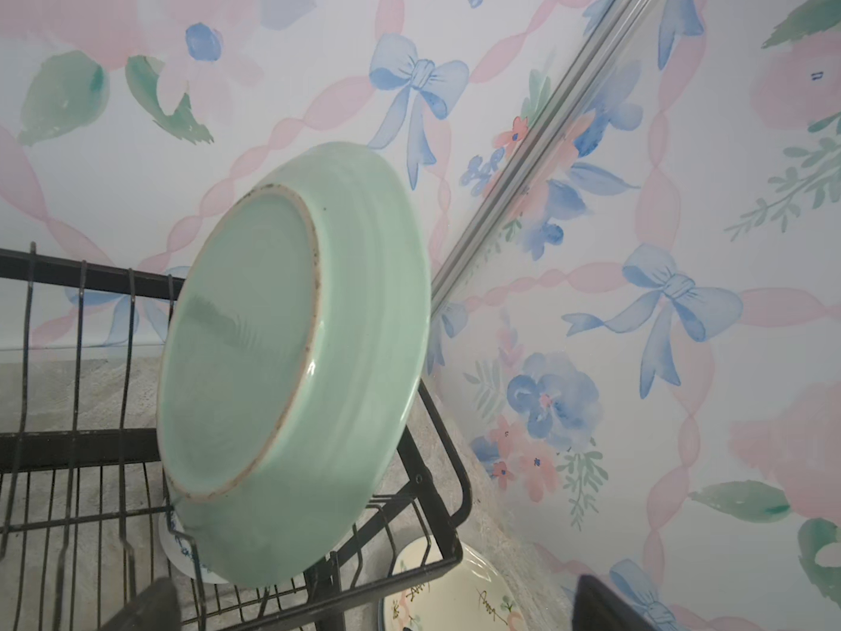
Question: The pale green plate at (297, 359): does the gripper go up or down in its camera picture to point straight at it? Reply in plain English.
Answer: Camera frame says up.

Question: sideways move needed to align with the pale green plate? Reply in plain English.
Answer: Looks like 0.027 metres to the left.

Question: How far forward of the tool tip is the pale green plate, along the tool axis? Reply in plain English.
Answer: 0.070 metres or so.

